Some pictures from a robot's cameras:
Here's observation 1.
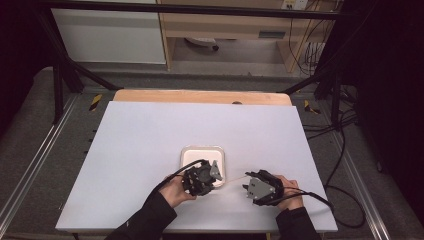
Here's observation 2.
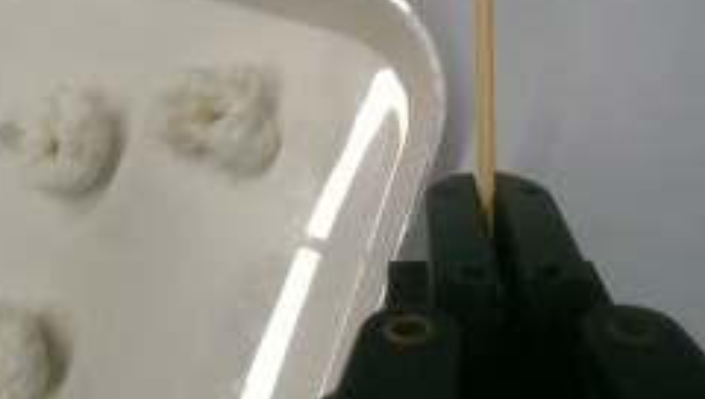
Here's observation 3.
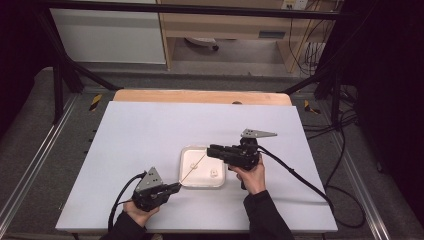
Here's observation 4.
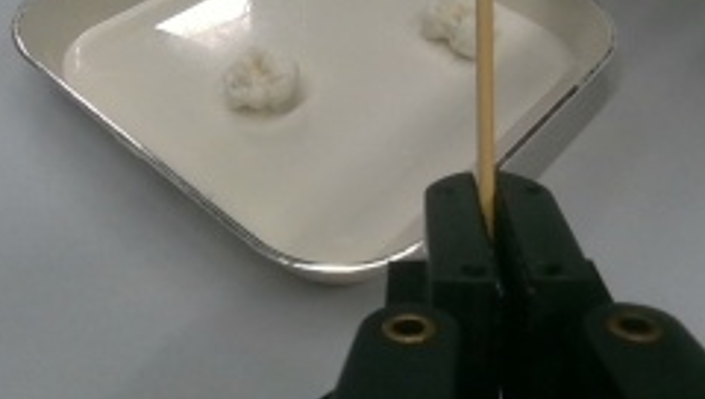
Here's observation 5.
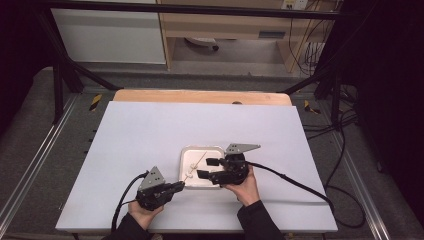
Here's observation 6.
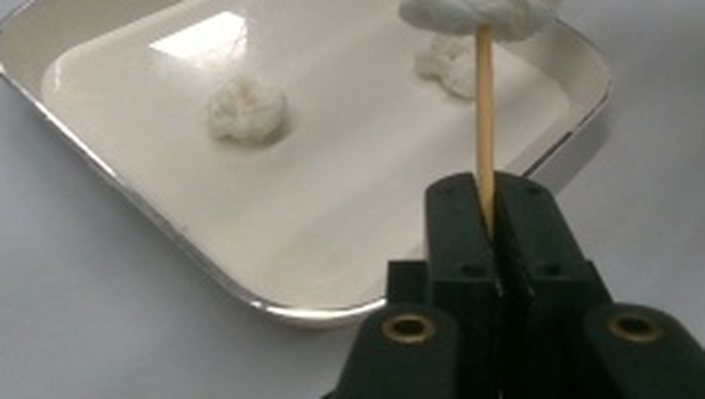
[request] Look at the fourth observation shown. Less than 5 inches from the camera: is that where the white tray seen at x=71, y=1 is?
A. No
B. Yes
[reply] A
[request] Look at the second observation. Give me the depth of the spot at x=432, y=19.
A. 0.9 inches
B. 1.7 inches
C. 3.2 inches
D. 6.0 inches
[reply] D
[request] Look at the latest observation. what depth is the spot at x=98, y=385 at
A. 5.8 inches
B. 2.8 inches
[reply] A
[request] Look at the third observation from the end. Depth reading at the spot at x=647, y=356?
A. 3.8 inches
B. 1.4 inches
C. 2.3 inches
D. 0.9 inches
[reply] C
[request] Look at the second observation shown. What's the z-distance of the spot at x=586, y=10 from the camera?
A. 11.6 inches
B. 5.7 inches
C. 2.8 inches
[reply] B
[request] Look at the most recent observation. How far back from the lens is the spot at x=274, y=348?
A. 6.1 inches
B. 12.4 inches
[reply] A
